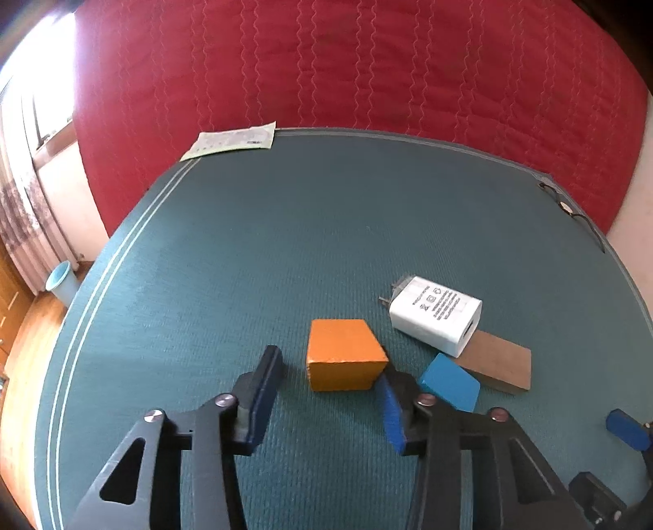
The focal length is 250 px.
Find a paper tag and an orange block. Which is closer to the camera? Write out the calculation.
Paper tag: at (259, 137), depth ~ 33.3 cm
Orange block: at (345, 357), depth ~ 9.5 cm
Depths: 9.5 < 33.3
Closer: orange block
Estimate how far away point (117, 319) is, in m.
0.14
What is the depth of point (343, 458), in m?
0.10
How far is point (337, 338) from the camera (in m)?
0.11
